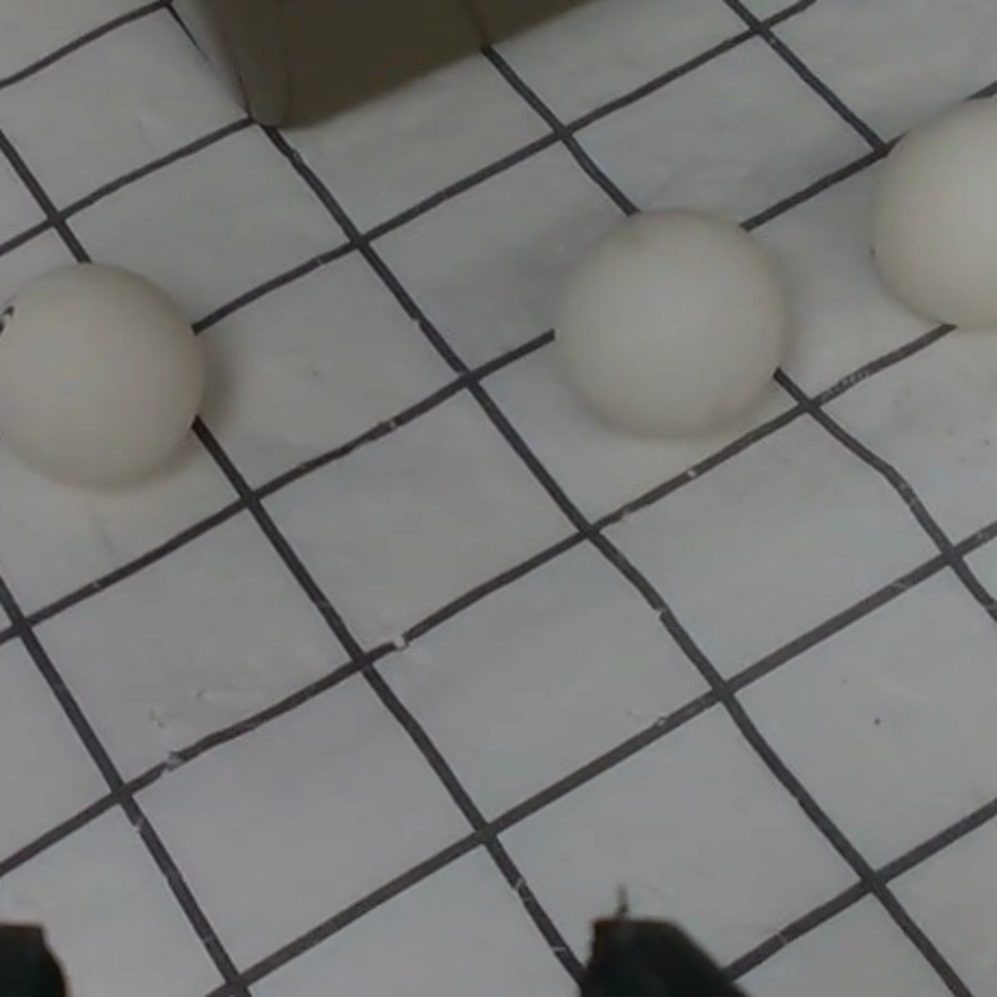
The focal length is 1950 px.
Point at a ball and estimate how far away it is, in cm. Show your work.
Pixel: (87, 360)
Opposite edges: (14, 298), (173, 458)
Size in pixels = sqrt((173 - 14)^2 + (458 - 298)^2) = 226 px
Real size ≈ 4.0 cm
Distance from the camera = focal length * real size / size in pixels = 1950 * 4.0 / 226 = 34.5 cm
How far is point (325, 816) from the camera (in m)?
0.328
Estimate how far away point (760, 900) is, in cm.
31.5
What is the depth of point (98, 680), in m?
0.344
